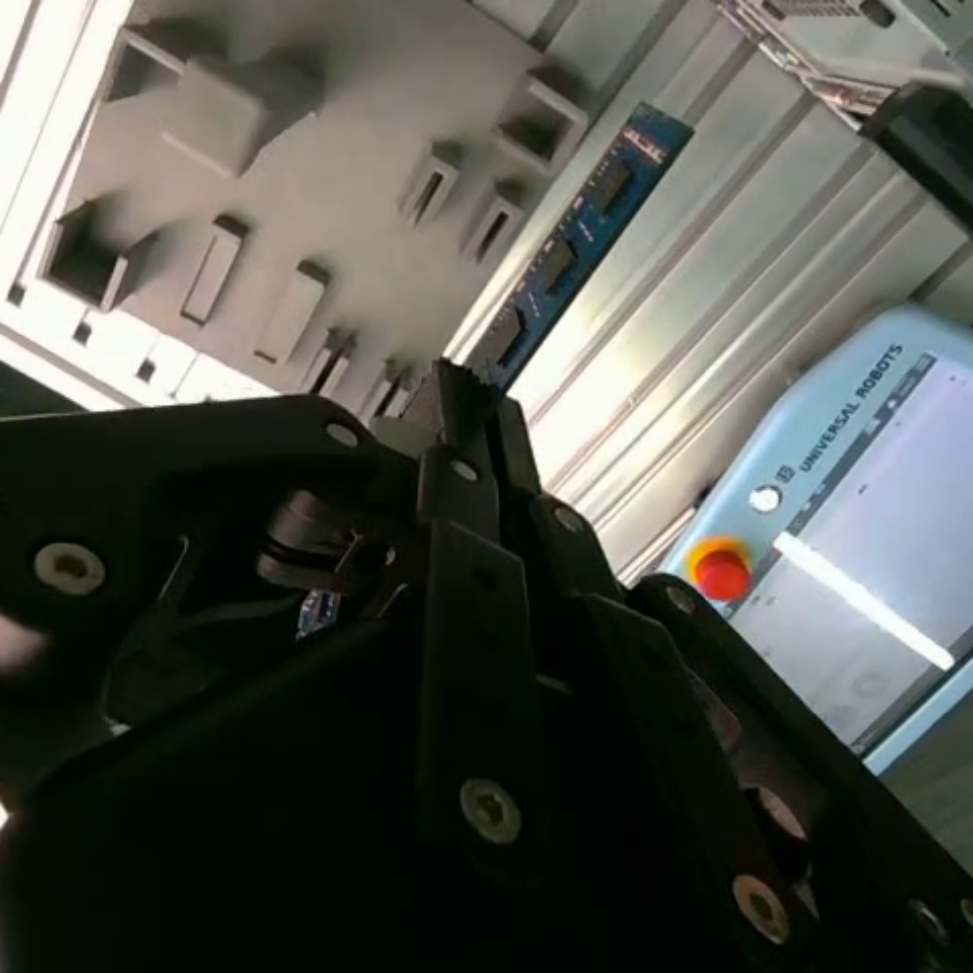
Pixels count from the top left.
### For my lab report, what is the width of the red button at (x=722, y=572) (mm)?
approximately 30 millimetres

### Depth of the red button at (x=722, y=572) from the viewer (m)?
approximately 0.450 metres

